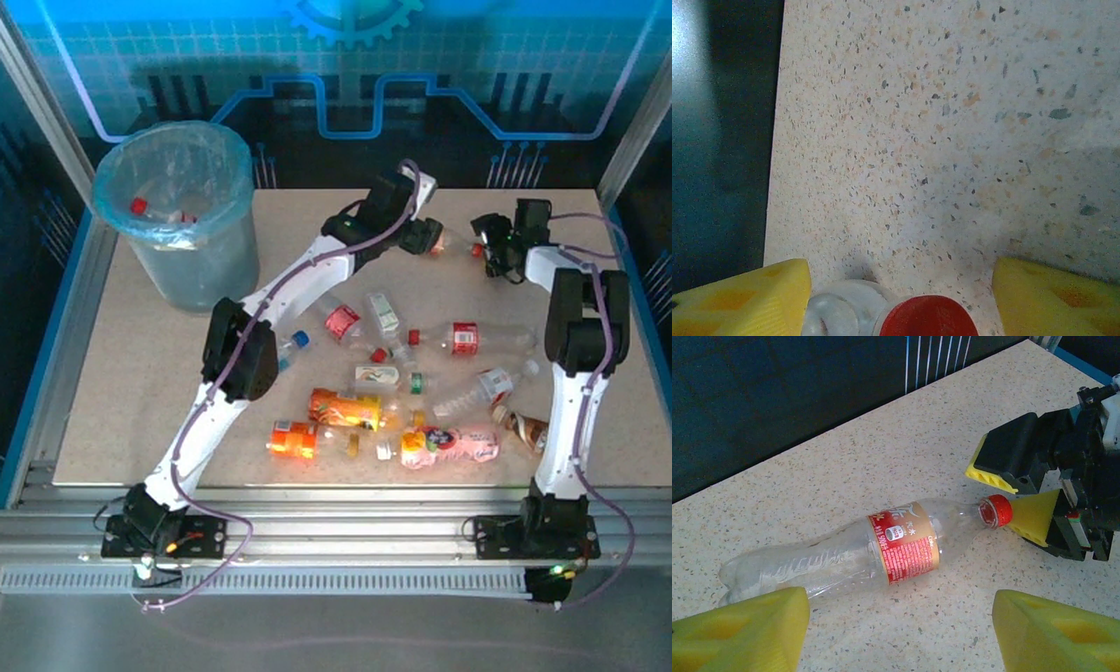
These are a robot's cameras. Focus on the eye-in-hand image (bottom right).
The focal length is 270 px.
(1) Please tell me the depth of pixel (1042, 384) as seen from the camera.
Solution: 0.40 m.
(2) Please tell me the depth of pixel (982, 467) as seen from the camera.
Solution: 0.21 m.
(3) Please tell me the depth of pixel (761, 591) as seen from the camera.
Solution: 0.20 m.
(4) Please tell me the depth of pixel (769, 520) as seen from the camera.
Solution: 0.28 m.
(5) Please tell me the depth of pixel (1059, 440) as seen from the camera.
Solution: 0.18 m.
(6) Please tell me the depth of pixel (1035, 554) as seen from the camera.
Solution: 0.27 m.
